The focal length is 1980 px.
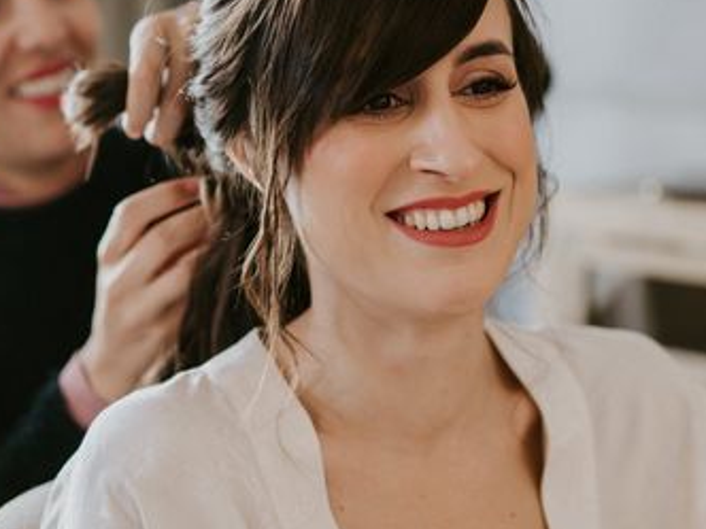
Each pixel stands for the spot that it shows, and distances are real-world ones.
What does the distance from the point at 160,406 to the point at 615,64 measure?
6.08 feet

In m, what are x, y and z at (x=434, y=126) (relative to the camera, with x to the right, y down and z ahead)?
(0.05, -0.09, 1.26)

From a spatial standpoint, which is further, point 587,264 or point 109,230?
point 587,264

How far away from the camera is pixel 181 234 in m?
1.45

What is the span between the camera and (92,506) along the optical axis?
1.26 meters

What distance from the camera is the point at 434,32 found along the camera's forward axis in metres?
1.25

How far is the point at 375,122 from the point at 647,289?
3.95 ft

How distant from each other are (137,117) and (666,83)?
168 cm

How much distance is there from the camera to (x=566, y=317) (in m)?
2.47

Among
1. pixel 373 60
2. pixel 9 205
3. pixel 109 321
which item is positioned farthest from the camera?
pixel 9 205

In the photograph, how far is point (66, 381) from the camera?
1503 mm

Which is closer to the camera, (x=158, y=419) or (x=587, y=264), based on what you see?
(x=158, y=419)

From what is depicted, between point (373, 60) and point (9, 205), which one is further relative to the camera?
point (9, 205)

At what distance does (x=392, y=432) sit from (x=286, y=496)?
107 millimetres

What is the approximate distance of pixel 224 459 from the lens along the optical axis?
129cm

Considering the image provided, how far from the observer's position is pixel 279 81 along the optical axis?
1.28 m

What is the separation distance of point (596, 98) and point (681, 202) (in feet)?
2.35

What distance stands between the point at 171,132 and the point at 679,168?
1592mm

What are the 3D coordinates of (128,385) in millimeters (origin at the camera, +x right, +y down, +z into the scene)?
(-168, 91, 1481)

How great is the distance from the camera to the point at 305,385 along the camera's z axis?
1357 millimetres

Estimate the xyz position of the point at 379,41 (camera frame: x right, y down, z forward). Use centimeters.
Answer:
(2, -14, 124)

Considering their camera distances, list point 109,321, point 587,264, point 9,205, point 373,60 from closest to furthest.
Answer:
1. point 373,60
2. point 109,321
3. point 9,205
4. point 587,264

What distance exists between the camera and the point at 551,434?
4.54 ft
